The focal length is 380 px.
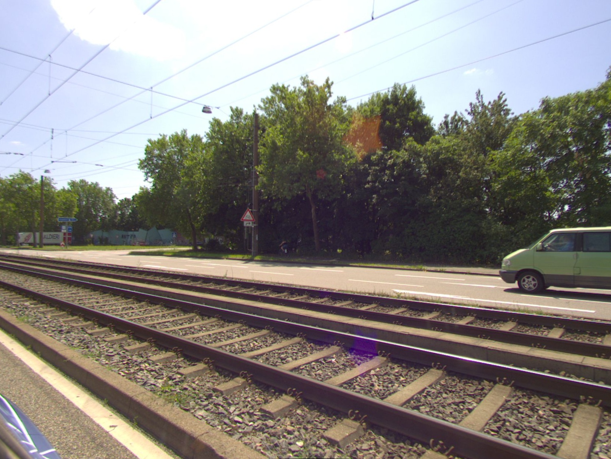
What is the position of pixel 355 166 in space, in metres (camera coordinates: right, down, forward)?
(3.71, -4.52, 28.00)

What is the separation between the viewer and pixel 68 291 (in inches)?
424

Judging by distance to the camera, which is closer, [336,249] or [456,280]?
[456,280]

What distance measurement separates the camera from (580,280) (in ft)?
32.3

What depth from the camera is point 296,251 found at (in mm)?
35451

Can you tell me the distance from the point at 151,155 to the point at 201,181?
9.90m

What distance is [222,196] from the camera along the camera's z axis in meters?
40.3

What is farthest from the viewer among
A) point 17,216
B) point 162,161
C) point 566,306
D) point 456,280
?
point 17,216

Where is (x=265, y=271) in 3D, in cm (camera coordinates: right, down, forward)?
(-196, 202, 1915)

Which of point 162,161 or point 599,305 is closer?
point 599,305

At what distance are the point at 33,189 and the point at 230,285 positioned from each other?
70.8 metres

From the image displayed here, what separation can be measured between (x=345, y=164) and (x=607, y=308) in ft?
67.5

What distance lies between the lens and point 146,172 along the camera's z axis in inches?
1895

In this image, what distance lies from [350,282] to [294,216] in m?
27.4

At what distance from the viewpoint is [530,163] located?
19.8 meters

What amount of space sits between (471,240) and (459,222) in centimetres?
149

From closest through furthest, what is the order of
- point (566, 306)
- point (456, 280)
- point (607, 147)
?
1. point (566, 306)
2. point (456, 280)
3. point (607, 147)

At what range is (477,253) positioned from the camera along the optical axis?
862 inches

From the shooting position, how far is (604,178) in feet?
59.1

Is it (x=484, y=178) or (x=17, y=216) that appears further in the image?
(x=17, y=216)

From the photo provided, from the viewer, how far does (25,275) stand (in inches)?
612

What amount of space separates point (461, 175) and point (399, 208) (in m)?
4.88

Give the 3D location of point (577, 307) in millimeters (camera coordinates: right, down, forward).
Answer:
(6007, 1671, 8203)
